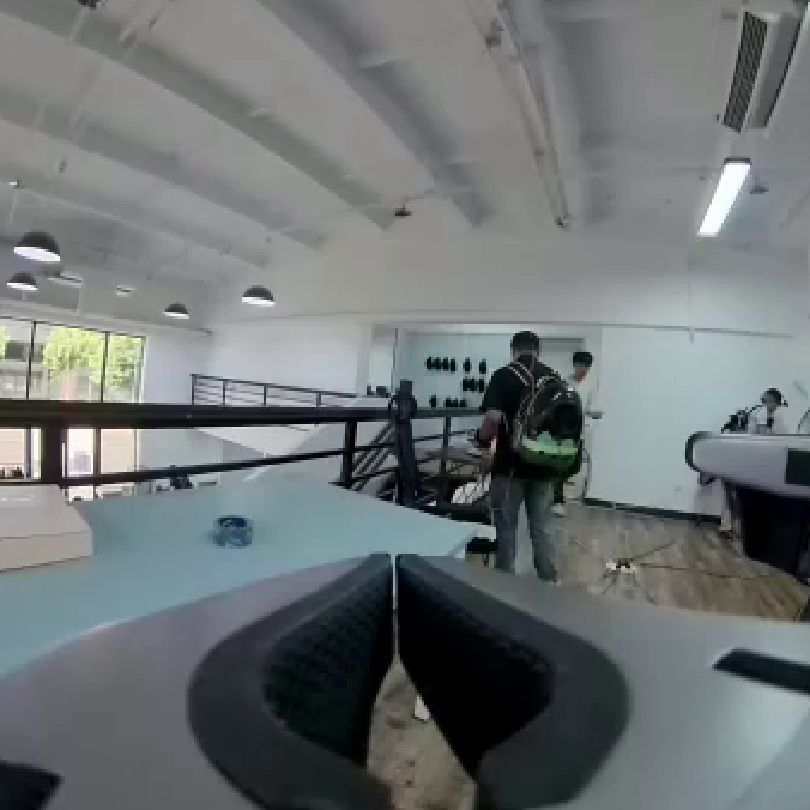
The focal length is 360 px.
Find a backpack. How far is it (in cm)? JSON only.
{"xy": [533, 430], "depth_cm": 182.2}
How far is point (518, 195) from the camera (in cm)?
400.2
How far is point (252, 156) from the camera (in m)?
3.754
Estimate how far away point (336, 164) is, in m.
3.944
